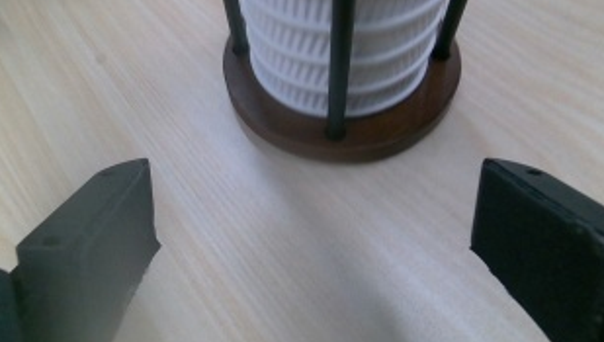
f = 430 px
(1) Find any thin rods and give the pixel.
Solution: <343, 18>
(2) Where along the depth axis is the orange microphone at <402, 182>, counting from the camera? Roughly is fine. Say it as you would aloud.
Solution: Orange microphone not visible
